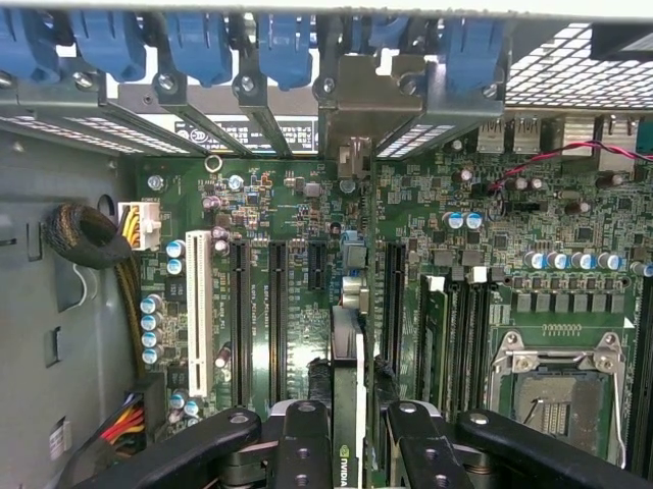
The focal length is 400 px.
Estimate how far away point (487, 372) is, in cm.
22.1
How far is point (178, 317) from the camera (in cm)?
21.5
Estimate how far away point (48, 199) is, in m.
0.152
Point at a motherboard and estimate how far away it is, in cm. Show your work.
Position in the image: (504, 306)
Endpoints: (142, 279), (639, 313)
Apparent size = √((639 − 142)² + (313 − 279)²) = 498 px
True size ≈ 27.3 cm
Depth = focal length × true size ÷ apparent size = 400 × 27.3 ÷ 498 = 21.9 cm
